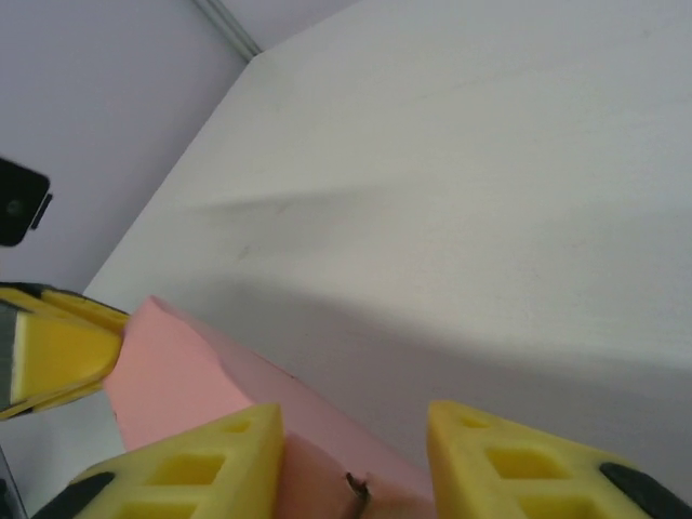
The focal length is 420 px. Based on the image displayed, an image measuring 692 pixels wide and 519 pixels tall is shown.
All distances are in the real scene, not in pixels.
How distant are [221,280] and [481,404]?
0.257 metres

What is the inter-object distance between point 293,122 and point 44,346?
1.202 ft

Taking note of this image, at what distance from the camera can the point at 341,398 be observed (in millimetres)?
222

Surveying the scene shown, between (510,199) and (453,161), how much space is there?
5.9 cm

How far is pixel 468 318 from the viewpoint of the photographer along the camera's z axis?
0.670ft

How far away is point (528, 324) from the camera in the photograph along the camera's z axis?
7.29 inches

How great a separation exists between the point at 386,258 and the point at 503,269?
0.247 ft

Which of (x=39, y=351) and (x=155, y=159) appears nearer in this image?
(x=39, y=351)

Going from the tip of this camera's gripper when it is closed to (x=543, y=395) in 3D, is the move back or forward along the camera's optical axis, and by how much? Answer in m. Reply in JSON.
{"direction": "forward", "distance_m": 0.072}

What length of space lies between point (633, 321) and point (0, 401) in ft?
0.759

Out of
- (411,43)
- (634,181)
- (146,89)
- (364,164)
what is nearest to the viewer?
(634,181)

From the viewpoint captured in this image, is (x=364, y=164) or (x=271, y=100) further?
(x=271, y=100)

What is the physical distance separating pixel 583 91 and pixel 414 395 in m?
0.197

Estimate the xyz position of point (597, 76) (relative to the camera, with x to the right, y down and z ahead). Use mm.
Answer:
(145, -106, 243)

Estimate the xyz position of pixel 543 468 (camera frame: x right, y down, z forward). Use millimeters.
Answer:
(33, 36, 71)

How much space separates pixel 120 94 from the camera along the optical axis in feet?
2.059

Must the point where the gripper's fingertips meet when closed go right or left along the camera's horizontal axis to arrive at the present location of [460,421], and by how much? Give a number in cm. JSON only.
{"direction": "right", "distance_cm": 2.0}

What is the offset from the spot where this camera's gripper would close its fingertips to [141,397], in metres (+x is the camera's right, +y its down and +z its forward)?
(-0.077, 0.015, 0.061)

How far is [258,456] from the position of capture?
73 millimetres

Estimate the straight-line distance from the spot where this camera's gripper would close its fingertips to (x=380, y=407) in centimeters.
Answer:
11.8

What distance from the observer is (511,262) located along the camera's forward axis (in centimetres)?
20.8

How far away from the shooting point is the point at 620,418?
14.7 centimetres

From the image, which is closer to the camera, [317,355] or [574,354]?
[574,354]

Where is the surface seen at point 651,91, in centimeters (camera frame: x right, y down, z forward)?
(15.6, -8.6, 21.5)

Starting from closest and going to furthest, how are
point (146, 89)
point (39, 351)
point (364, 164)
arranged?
point (39, 351), point (364, 164), point (146, 89)

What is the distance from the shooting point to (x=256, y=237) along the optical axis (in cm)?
37.4

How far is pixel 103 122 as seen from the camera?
61.3 cm
